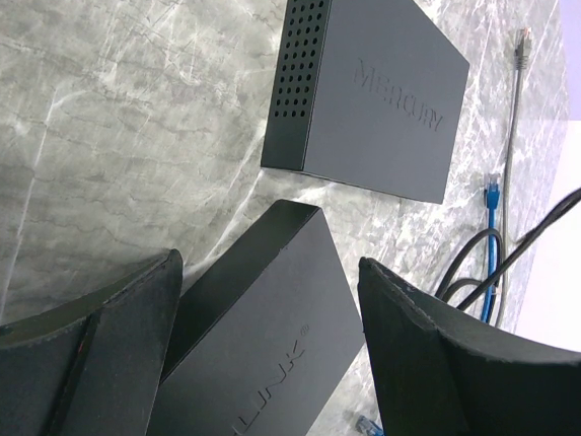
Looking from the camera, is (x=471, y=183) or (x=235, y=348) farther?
(x=471, y=183)

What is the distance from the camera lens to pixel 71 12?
0.111m

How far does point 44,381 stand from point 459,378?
0.069m

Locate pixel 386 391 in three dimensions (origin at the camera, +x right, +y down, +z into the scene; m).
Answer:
(0.026, 0.047, 0.107)

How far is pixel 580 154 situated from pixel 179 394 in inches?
35.95

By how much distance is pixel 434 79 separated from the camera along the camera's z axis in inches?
9.35

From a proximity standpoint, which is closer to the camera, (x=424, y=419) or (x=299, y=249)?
(x=424, y=419)

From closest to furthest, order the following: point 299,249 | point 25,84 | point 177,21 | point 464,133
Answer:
point 25,84, point 177,21, point 299,249, point 464,133

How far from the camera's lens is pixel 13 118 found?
4.16 inches

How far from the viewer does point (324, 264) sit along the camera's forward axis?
0.181m

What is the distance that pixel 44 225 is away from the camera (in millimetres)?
116

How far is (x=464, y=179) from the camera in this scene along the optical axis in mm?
382

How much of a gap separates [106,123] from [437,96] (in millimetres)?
196

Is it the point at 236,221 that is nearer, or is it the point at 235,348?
the point at 235,348

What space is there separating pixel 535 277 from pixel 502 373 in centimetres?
83.5

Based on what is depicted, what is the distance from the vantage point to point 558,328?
712mm

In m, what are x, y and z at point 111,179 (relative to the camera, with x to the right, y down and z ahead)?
(-0.059, -0.012, 0.128)

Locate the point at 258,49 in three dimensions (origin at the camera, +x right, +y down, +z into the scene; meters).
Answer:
(-0.014, -0.071, 0.165)

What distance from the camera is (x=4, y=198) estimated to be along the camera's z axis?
0.107 meters

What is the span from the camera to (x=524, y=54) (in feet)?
1.419

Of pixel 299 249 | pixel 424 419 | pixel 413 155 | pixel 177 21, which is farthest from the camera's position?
pixel 413 155

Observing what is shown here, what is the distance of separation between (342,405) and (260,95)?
0.216 metres

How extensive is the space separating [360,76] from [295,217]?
0.071m
